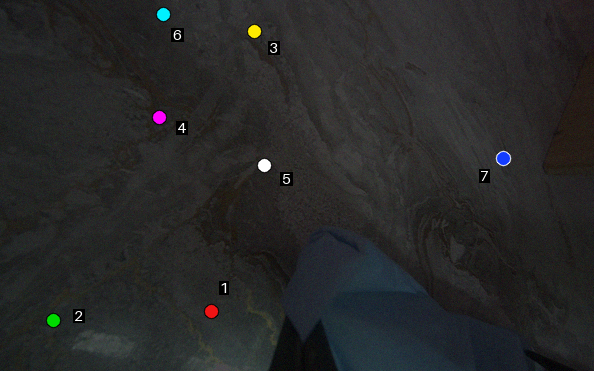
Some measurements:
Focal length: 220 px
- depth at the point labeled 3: 0.130m
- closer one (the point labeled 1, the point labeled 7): the point labeled 1
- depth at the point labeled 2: 0.099m
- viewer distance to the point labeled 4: 0.113m
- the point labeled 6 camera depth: 0.114m
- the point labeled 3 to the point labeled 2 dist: 0.162m
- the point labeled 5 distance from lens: 0.131m
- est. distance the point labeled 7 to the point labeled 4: 0.293m
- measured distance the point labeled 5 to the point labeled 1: 0.078m
